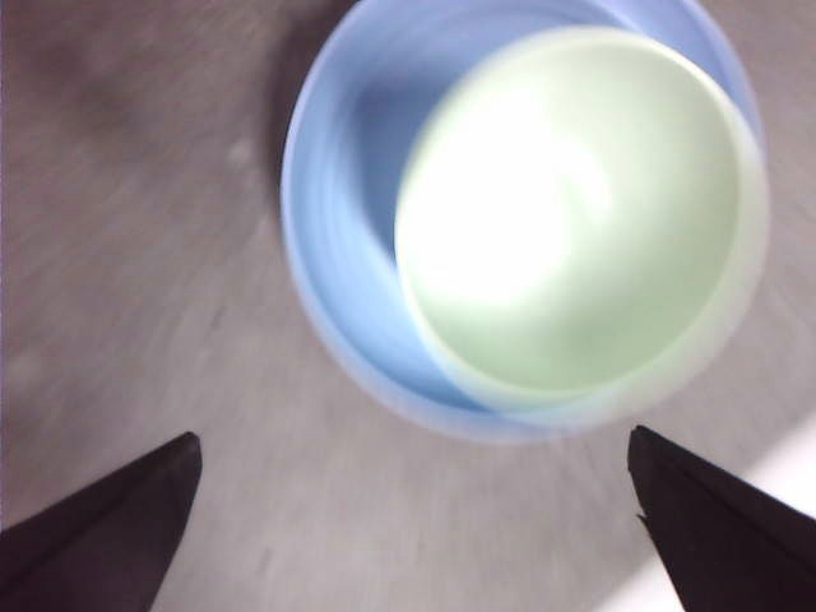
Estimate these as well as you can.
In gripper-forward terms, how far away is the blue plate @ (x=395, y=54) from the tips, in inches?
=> 5.7
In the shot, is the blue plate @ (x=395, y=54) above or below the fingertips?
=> above
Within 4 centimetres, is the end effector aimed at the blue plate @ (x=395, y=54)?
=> no
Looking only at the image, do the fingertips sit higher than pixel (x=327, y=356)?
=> no
